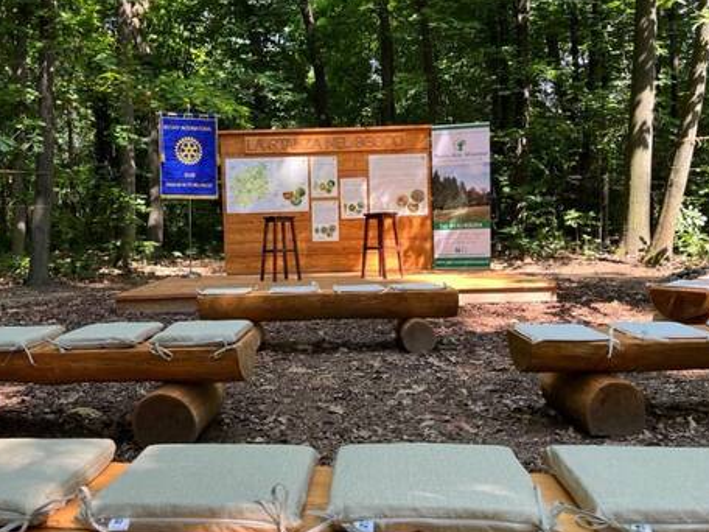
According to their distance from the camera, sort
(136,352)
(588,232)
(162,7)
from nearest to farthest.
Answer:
(136,352), (162,7), (588,232)

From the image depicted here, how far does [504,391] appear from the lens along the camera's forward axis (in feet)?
14.6

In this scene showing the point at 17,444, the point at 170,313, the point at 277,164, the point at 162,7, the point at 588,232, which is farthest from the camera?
the point at 588,232

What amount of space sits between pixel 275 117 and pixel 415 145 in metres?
10.2

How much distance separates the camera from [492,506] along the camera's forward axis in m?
1.45

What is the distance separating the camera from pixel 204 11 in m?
16.9

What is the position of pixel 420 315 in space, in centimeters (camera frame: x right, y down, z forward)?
(56, 42, 542)

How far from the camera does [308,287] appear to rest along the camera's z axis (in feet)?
18.6

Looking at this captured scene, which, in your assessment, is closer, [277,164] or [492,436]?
[492,436]

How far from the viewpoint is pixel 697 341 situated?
3.63 meters

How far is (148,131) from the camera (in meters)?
17.6

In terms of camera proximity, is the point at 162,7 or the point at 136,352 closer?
the point at 136,352

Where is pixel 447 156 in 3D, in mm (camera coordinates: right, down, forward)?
(1292, -1546, 8922)

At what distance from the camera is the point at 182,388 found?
11.0 feet

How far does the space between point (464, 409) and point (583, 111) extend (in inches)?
496

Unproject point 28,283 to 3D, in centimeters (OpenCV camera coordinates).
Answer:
(-509, 28, 948)

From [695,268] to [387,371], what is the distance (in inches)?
265

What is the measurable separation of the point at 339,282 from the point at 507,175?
28.4 ft

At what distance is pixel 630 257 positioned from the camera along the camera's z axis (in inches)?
437

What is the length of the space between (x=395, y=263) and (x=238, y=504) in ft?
25.1

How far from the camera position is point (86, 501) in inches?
58.2

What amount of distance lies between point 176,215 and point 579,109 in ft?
38.1

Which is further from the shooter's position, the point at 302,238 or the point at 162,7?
the point at 162,7
